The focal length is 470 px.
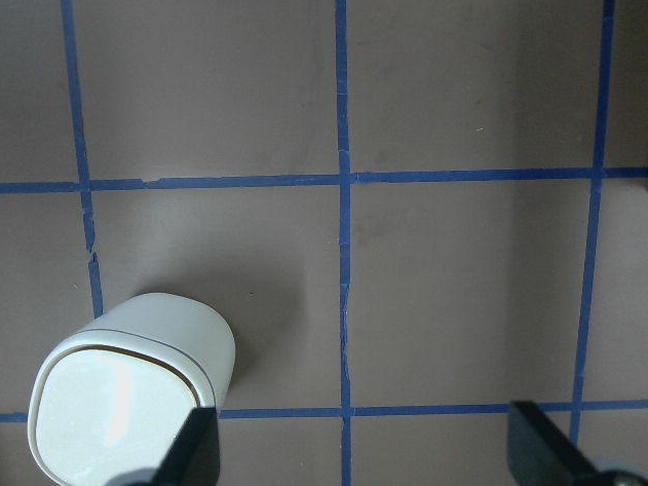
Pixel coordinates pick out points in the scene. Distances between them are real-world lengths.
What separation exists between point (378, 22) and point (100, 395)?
1.222 ft

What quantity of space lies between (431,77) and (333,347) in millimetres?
272

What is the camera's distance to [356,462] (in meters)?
0.500

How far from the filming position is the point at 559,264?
0.455 m

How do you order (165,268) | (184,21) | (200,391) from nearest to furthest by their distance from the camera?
(200,391) → (184,21) → (165,268)

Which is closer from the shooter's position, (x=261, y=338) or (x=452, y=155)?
(x=452, y=155)

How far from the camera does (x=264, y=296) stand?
46.5cm

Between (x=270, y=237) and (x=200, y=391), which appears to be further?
(x=270, y=237)

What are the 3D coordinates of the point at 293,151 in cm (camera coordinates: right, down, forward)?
(-2.8, -8.4, 43.6)

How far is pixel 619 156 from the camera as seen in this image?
1.422ft

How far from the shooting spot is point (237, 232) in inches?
17.80

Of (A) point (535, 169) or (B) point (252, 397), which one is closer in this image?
(A) point (535, 169)

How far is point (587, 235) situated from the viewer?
44.9cm

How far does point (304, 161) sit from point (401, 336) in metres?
0.196

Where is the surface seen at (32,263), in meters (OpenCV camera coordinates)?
(-0.282, 0.020, 0.460)

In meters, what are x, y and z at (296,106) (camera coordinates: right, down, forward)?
(-0.025, -0.123, 0.428)

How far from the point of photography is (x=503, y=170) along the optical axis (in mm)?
437

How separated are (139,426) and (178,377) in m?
0.049

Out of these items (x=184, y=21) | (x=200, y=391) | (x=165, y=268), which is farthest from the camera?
(x=165, y=268)

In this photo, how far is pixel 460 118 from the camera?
16.86 inches

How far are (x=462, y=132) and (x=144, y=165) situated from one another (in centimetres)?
29.4

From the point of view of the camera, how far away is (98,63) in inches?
16.56

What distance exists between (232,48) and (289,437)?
38.3cm
